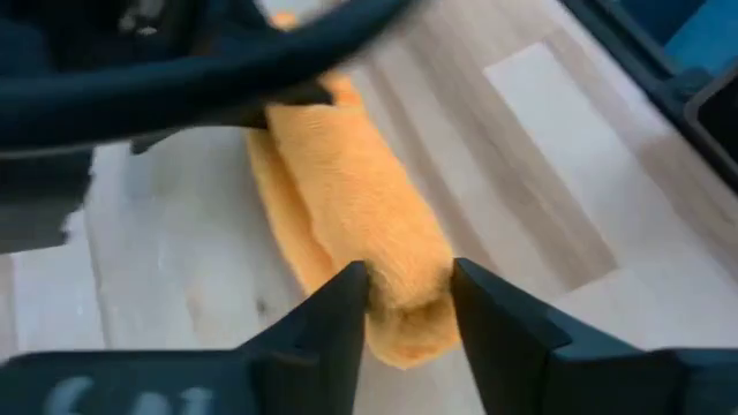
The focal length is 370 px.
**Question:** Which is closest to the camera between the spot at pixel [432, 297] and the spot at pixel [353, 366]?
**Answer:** the spot at pixel [353, 366]

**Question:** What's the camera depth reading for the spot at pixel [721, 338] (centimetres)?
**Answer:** approximately 13.4 cm

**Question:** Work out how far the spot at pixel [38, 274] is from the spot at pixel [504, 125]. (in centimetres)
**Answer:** approximately 24.9 cm

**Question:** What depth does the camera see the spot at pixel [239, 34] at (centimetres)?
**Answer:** approximately 11.9 cm

